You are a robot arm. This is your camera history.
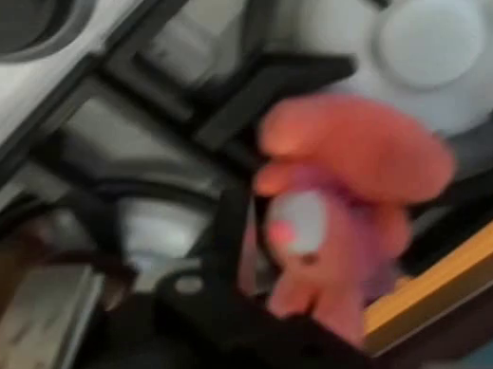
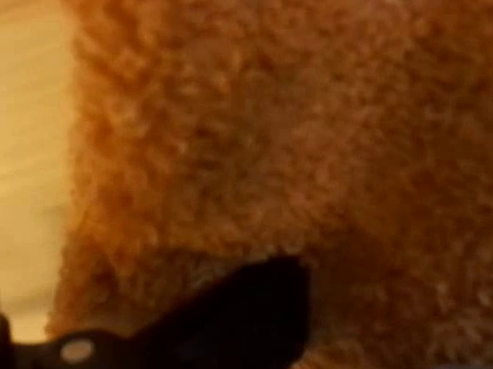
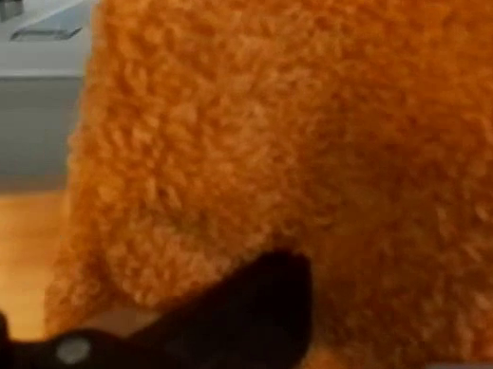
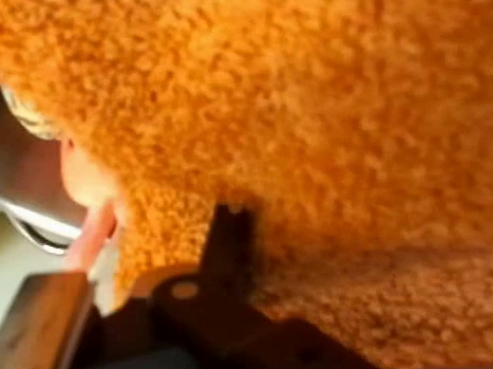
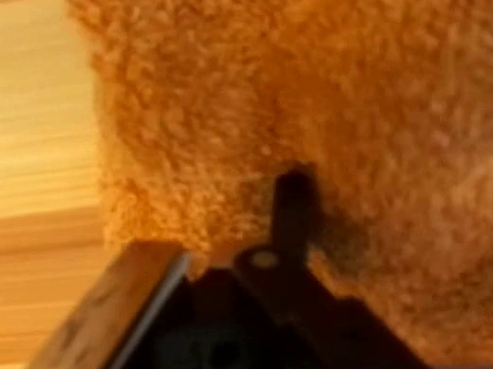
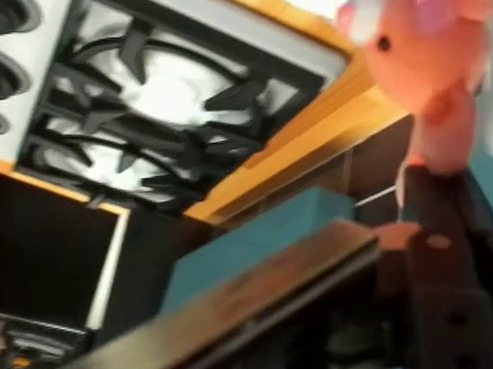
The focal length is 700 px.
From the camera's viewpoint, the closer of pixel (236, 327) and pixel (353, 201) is pixel (236, 327).
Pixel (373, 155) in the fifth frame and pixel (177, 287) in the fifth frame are 51mm apart.
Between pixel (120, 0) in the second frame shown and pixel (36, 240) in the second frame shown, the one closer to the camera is pixel (120, 0) in the second frame shown.
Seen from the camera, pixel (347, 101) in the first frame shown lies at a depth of 198mm.
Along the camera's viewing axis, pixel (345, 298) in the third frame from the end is 141mm out.
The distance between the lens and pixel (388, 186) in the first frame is 195mm.
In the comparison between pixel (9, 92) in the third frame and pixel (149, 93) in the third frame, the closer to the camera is pixel (149, 93) in the third frame.
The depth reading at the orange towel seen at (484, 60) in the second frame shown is 105mm.
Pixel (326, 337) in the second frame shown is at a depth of 128mm.
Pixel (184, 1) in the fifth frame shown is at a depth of 143mm.
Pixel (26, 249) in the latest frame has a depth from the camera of 1766mm.
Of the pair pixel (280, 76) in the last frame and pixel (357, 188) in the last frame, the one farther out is pixel (357, 188) in the last frame.
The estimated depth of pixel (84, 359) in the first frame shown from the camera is 104mm.
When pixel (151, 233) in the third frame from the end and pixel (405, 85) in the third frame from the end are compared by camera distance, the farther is pixel (151, 233) in the third frame from the end.
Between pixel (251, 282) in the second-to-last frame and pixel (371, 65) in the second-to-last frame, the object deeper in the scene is pixel (371, 65) in the second-to-last frame.
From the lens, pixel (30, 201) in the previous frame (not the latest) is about 199mm away.
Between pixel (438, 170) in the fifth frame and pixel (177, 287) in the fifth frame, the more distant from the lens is pixel (438, 170) in the fifth frame.
